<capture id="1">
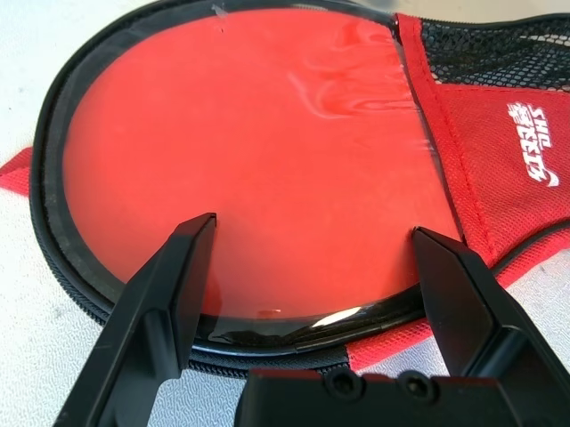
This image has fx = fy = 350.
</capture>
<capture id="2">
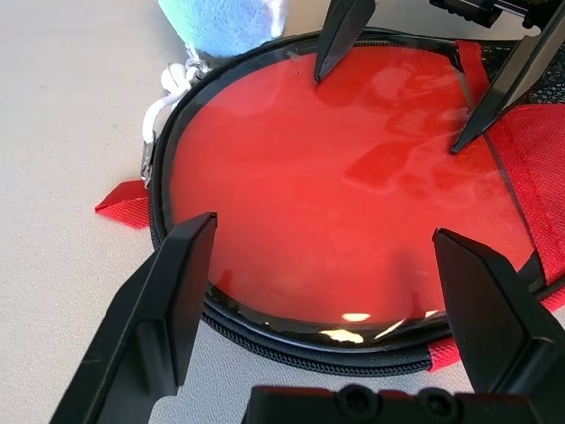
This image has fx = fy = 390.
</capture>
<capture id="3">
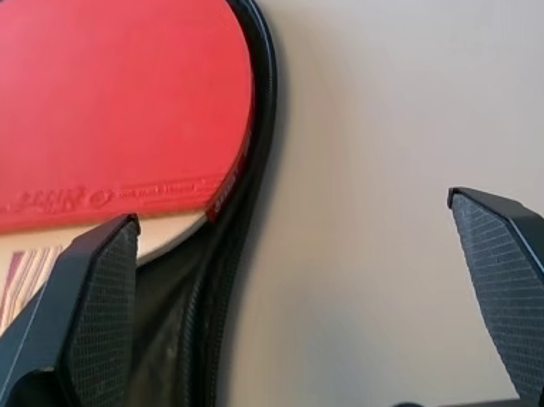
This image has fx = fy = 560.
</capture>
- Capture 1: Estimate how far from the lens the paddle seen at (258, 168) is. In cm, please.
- Around 13 cm.
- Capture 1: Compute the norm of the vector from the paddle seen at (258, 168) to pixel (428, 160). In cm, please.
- 7 cm
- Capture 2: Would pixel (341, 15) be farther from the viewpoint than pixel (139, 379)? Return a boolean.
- true
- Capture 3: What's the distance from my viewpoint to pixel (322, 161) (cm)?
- Estimated at 21 cm.
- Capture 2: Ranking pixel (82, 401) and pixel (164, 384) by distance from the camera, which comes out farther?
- That's pixel (164, 384).
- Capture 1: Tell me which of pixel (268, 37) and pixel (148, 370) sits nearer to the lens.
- Closer: pixel (148, 370)
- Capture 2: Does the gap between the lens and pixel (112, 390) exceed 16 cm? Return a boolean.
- false
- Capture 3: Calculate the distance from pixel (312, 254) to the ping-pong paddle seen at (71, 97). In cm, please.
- Roughly 12 cm.
